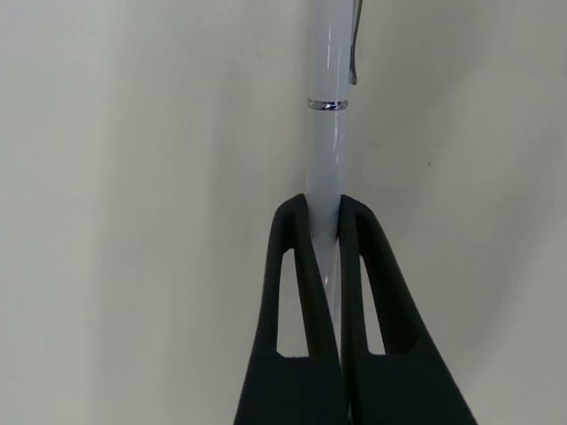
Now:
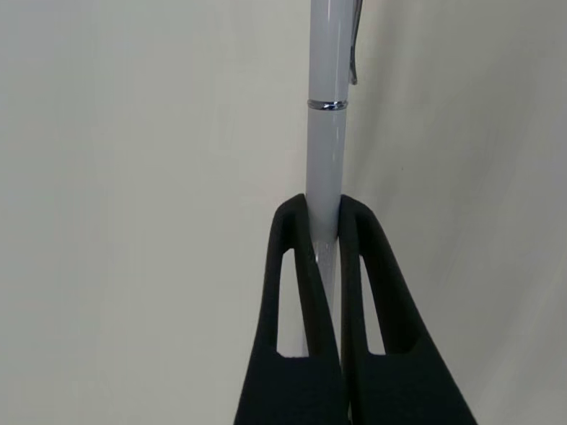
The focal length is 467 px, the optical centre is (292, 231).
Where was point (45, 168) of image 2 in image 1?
out of view
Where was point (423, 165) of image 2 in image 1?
[478, 151]
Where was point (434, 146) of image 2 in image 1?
[500, 120]
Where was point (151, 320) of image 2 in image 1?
[58, 381]
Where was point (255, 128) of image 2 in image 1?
[203, 94]
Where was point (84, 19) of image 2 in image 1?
out of view
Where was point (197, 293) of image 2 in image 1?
[124, 343]
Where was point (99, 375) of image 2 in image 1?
out of view
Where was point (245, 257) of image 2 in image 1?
[196, 293]
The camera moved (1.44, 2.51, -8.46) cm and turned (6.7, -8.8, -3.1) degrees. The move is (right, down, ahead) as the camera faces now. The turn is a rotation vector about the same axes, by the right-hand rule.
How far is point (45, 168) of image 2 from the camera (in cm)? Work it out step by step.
In image 1: out of view, so can't triangulate
Depth by eye ≈ 25.4 cm
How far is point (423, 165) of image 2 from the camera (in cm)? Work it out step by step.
In image 1: (478, 151)
Lens distortion: small
Without the rotation = (478, 151) rotated by (-6.7, 8.8, 3.1) degrees = (567, 215)
Parallax in x = 567 - 423 = 144 px
Pixels from centre = 567 - 292 = 275 px
Depth = (focal length · move right - pixels from centre · move ahead) / parallax = (467 · 1.44 - 275 · (-8.46)) / 144 = (672.48 - (-2326.5)) / 144 = 2998.98 / 144 = 20.8 cm
